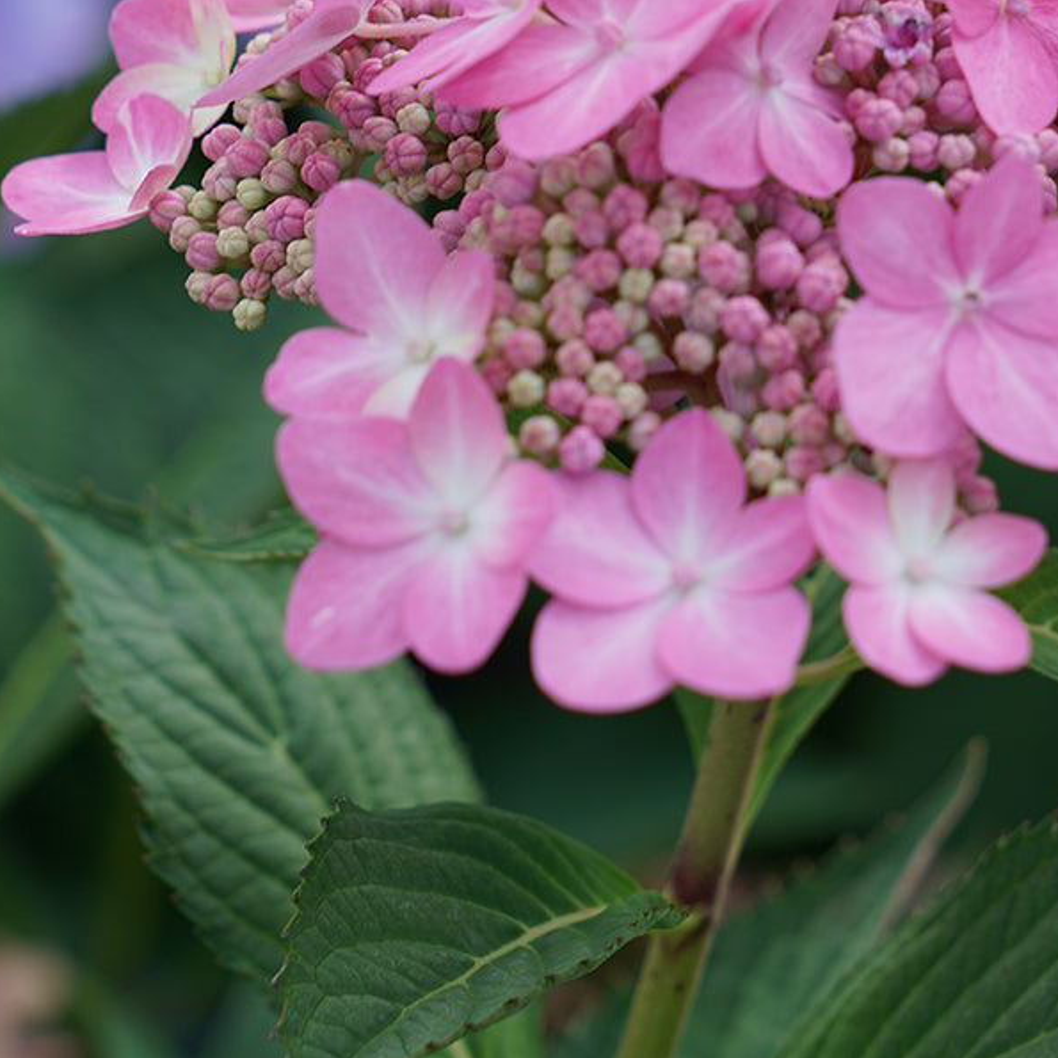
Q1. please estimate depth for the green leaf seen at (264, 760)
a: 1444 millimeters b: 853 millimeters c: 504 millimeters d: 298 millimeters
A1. d

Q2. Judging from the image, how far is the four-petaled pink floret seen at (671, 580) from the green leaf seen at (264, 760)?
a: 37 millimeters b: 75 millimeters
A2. b

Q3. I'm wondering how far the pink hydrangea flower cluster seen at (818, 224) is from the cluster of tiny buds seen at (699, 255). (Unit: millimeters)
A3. 10 millimeters

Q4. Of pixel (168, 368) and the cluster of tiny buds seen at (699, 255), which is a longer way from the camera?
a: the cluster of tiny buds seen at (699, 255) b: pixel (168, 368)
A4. b

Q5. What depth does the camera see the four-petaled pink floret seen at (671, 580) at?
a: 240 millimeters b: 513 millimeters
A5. a

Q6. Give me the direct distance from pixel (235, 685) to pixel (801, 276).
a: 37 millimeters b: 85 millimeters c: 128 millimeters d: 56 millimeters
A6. b

